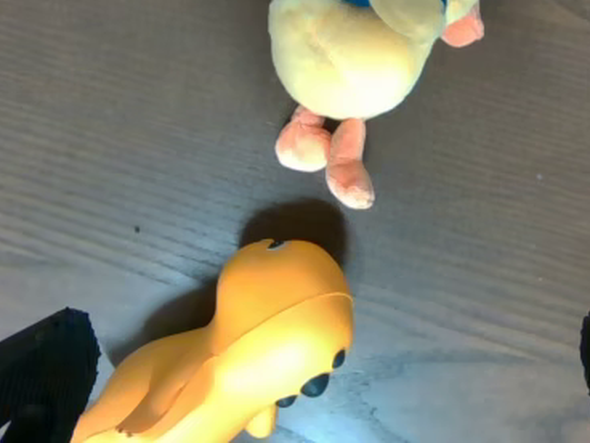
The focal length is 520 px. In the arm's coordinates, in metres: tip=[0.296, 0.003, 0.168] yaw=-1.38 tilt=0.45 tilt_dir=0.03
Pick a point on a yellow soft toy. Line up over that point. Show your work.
Yellow soft toy: at (364, 15)
Spot straight below the gripper: (305, 215)
Offset right in the picture ~ 0.021 m
Offset up in the picture ~ 0.088 m
Picture right, in the arm's axes = (cos(yaw), sin(yaw)) = (cos(-1.38), sin(-1.38)) = (0.190, -0.982)
Picture up, in the arm's axes = (-sin(yaw), cos(yaw)) = (0.982, 0.190)
Move = offset right * picture right + offset up * picture up = 0.021 * (0.190, -0.982) + 0.088 * (0.982, 0.190) = (0.090, -0.004) m
Goal = tip + move = (0.296, 0.003) + (0.090, -0.004) = (0.386, -0.001) m
Length of the move = sqrt(0.090**2 + (-0.004)**2) = 0.090 m
Lined up before the move (within 0.02 m)? 0.090 >= 0.02, so no
